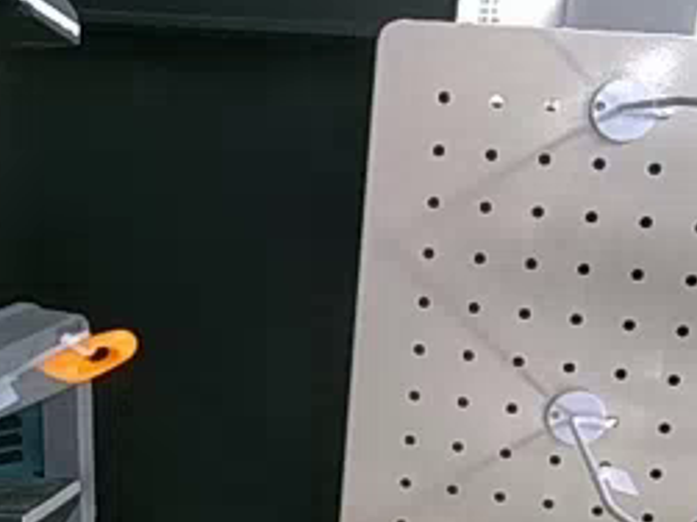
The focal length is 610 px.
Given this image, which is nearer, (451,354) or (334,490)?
(451,354)

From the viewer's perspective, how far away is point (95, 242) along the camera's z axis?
40.4 centimetres

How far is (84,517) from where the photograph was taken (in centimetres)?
29.2

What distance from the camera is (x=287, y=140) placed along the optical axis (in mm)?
373

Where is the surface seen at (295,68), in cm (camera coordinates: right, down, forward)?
(-3.2, -11.7, 36.7)

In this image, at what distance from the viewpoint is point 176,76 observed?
0.38 meters

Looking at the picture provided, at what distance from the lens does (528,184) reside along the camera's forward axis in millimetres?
330

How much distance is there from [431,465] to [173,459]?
17.9 cm

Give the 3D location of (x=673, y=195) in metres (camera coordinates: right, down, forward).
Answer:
(0.175, -0.035, 0.317)

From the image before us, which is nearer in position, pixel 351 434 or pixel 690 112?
pixel 690 112

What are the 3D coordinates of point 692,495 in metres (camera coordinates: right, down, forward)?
(0.201, 0.137, 0.341)

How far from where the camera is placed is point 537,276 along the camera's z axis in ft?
1.10

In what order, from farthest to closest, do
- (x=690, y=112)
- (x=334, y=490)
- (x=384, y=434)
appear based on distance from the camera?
(x=334, y=490) → (x=384, y=434) → (x=690, y=112)

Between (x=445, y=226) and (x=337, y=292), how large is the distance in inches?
3.28

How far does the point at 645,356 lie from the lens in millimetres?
333

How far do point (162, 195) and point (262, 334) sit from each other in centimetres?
11.0

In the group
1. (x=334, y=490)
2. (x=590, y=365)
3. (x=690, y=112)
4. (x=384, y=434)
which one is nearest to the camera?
(x=690, y=112)

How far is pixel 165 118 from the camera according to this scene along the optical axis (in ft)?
1.26

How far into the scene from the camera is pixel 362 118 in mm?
364

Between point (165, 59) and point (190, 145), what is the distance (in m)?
0.06

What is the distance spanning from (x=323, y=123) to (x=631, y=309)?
20.9 cm

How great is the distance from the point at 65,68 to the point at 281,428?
0.27 metres
